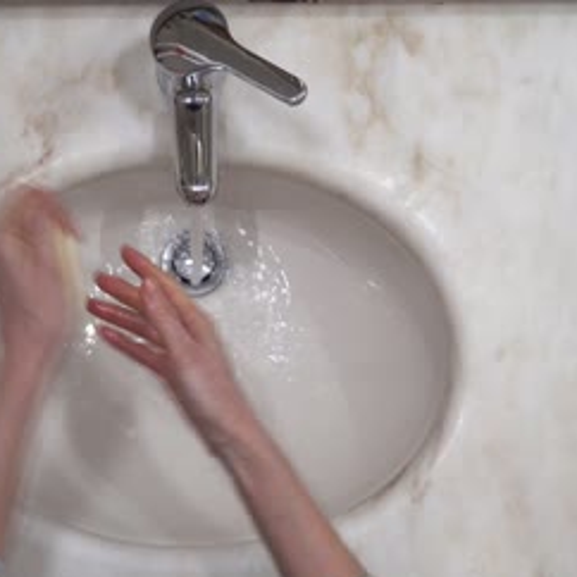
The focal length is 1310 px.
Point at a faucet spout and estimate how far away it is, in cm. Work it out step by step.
Position in the image: (194, 146)
Edges: (191, 89), (199, 203)
Span in the image = √((199 - 191)² + (203 - 89)²) = 114 px
True span ≈ 8.5 cm
Depth = focal length · true span / span in the image = 1310 · 8.5 / 114 = 97.7 cm
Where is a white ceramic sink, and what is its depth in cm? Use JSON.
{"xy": [282, 342], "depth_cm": 111.0}
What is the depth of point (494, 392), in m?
0.96
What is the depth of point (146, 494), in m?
1.07
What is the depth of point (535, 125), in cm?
101.6
